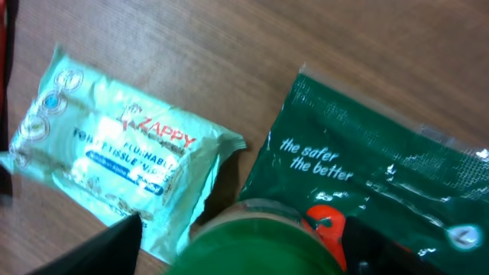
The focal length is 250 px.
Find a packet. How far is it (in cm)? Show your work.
Location: (108, 144)
Endpoints: (30, 108), (204, 199)
Size in the image = sqrt((204 - 30)^2 + (199 - 108)^2) = 196 px
Real size: about 10.7 cm
Depth = focal length * real size / size in the image = 250 * 10.7 / 196 = 13.6 cm
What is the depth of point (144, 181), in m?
0.129
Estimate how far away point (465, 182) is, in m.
0.144
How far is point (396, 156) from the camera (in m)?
0.146
